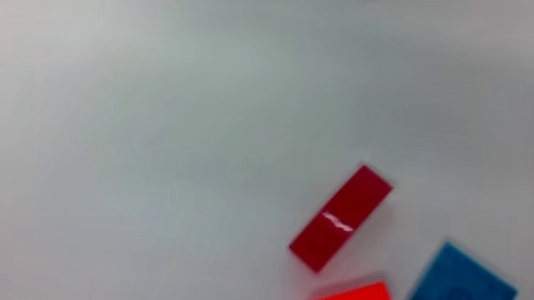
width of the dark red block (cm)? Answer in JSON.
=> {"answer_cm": 1.5}
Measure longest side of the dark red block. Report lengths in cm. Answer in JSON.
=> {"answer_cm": 4.7}
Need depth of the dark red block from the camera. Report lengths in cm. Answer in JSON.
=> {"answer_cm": 23.9}
